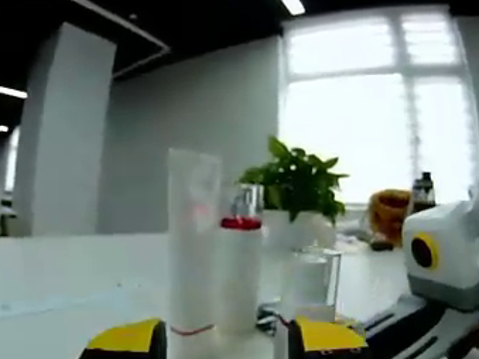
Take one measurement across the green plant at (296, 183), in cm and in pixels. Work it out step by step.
True size ≈ 29.7 cm
Opposite edges: (252, 168), (335, 197)
Apparent size = sqrt((335 - 252)^2 + (197 - 168)^2) = 88 px
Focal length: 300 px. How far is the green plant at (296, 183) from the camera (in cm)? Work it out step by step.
Distance from the camera = focal length * true size / apparent size = 300 * 29.7 / 88 = 101.2 cm
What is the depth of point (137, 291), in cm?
43.3
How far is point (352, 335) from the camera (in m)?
0.084
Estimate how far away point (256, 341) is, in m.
0.285
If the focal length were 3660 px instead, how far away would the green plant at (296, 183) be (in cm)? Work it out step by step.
Distance from the camera = focal length * true size / apparent size = 3660 * 29.7 / 88 = 1235.2 cm
